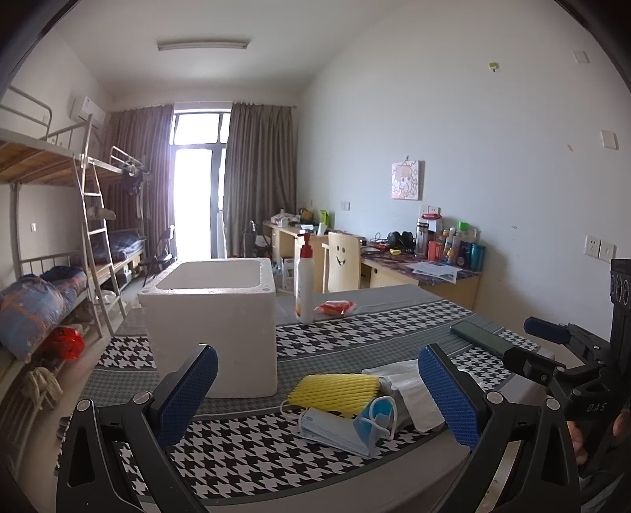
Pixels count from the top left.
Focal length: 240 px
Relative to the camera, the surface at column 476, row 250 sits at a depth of 1.13 m.
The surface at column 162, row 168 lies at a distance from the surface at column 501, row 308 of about 4.23 m.
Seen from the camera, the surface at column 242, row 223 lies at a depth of 3.65 m.
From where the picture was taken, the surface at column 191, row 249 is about 3.55 m away.
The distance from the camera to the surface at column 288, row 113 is 3.45 m.
